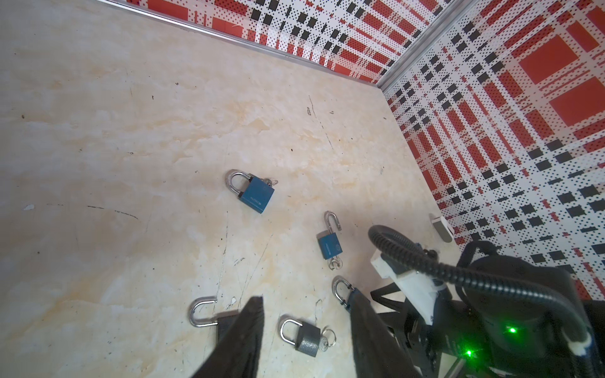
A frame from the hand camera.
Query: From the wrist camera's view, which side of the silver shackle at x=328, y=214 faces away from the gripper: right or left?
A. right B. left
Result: A. right
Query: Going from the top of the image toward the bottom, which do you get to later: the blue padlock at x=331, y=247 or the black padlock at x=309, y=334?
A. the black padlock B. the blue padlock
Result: A. the black padlock
